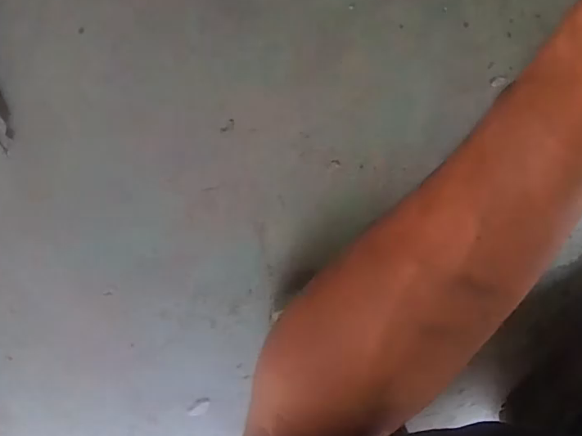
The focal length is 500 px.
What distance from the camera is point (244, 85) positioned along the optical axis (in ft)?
1.361

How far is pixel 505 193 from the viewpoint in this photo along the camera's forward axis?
17.3 centimetres

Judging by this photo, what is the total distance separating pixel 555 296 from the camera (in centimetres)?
51.7

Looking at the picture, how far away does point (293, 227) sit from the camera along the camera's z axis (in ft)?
1.512

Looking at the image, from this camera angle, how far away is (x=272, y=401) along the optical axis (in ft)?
0.737

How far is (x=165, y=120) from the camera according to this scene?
0.420 meters
